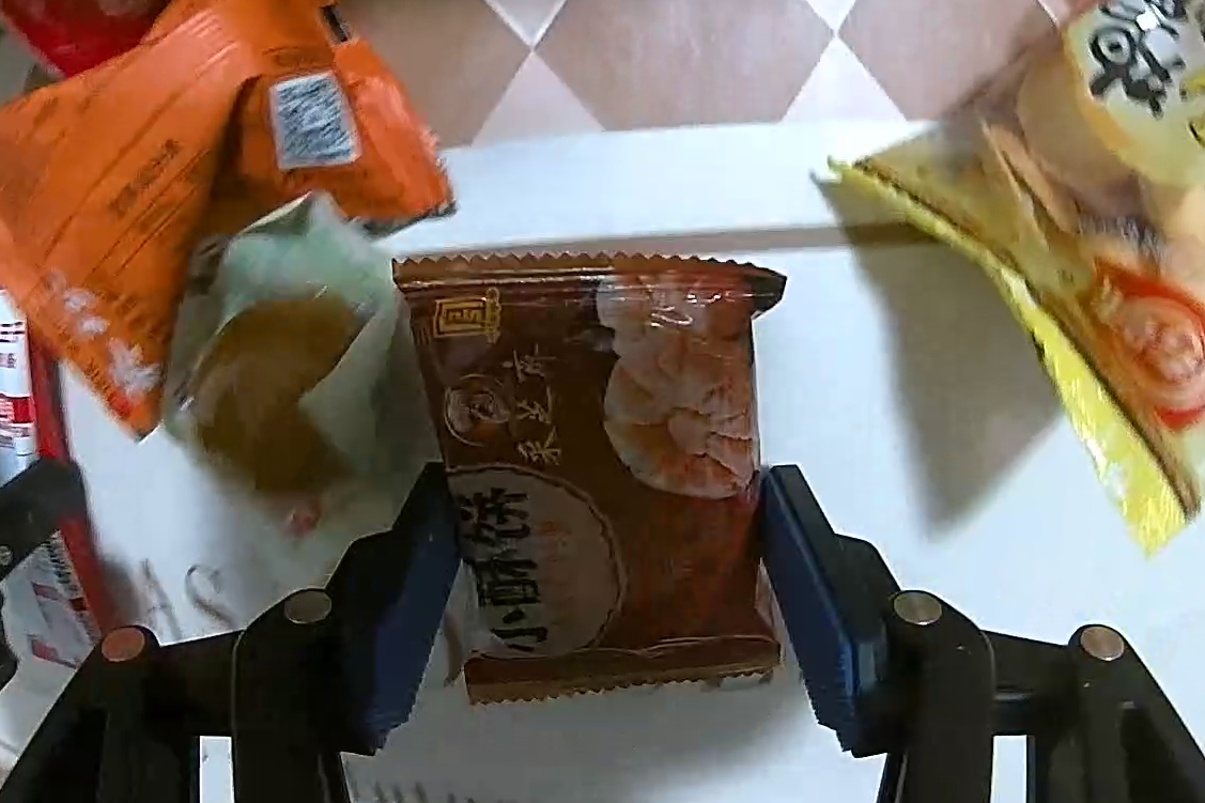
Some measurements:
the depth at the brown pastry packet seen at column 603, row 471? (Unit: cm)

10.5

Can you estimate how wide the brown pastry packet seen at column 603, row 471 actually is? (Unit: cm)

5.1

